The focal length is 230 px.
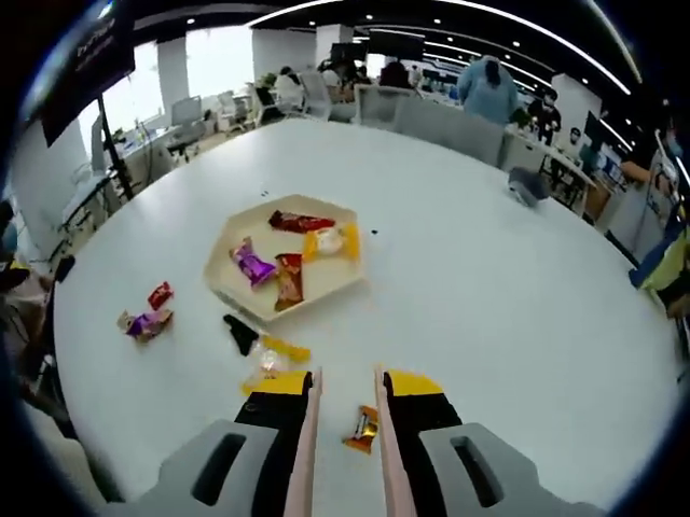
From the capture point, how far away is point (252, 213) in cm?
32.1

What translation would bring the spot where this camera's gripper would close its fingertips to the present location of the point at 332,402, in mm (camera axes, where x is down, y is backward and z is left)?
(69, -54, 26)

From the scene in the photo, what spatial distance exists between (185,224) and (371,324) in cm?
37.5

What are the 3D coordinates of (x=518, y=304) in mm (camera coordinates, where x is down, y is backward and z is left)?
(55, -257, -242)

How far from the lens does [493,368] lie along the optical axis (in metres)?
0.199

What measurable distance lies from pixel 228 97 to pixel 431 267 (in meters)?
4.736

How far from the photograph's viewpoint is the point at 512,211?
1.395 ft

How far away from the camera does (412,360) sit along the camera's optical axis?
211mm

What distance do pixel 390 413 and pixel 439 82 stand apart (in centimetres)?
714.7

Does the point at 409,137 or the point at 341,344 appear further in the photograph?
the point at 409,137

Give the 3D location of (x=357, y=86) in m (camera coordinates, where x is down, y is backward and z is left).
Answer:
(-1.328, -1.301, -0.066)

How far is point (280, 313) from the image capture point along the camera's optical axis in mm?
207

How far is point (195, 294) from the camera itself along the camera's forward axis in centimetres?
24.9

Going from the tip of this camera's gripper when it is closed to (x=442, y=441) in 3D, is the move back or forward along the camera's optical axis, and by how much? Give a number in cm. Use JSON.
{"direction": "back", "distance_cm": 7.9}

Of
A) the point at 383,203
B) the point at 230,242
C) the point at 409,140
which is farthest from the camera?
the point at 409,140

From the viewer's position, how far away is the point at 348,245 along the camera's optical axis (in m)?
0.286

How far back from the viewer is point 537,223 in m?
0.405

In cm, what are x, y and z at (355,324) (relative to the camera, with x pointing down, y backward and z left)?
(6.3, -23.7, -0.7)

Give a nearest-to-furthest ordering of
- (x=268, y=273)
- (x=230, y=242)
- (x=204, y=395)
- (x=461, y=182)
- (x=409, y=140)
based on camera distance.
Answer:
(x=204, y=395) < (x=268, y=273) < (x=230, y=242) < (x=461, y=182) < (x=409, y=140)

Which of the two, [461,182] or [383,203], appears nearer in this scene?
[383,203]

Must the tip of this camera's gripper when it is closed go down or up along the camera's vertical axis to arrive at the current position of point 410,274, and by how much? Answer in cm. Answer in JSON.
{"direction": "up", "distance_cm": 4.5}

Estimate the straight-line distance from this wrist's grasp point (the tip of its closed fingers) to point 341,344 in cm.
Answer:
9.9

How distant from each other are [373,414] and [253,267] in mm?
205

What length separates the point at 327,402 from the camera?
181mm

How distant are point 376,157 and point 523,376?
0.561 metres

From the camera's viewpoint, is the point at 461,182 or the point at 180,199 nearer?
the point at 180,199

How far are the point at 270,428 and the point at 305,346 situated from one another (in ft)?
0.544
